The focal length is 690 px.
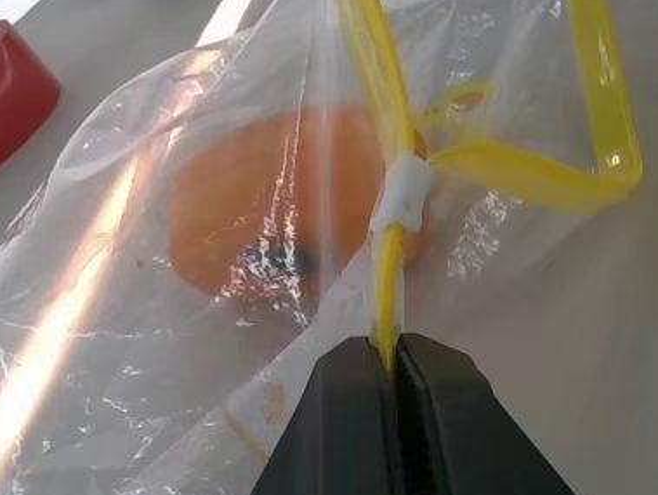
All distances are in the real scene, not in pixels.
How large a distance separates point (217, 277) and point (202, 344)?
22 mm

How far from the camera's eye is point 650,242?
14.9 centimetres

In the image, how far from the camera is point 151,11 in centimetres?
45.7

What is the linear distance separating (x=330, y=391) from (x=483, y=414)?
1.7 centimetres

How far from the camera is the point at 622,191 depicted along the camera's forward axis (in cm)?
15.9

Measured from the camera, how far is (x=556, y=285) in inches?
5.99

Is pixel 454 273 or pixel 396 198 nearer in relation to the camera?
pixel 396 198

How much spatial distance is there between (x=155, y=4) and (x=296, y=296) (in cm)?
35.7

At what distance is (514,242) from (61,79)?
372mm

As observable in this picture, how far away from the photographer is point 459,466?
0.066 metres

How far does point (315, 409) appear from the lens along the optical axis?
0.074 meters

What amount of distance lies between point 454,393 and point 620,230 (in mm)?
96

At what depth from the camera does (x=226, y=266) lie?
0.188 m

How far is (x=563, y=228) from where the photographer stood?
161mm

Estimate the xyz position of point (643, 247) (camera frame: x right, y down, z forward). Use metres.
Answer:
(0.067, 0.000, 0.149)

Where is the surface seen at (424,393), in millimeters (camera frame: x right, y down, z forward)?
(10, 16, 76)

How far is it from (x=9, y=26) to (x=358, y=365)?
16.07 inches

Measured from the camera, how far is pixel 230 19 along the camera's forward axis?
1.233ft

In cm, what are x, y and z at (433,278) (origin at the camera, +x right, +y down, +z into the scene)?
(2.5, 0.8, 16.6)
